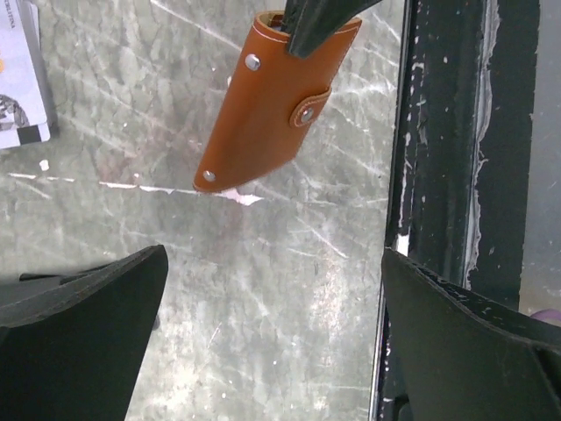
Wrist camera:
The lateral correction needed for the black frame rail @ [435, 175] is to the right.
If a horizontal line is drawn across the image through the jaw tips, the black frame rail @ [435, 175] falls above it.
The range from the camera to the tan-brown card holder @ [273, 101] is 7.2 in.
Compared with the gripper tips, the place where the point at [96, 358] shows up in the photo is lower.
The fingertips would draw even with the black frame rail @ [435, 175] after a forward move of 5.6 in.
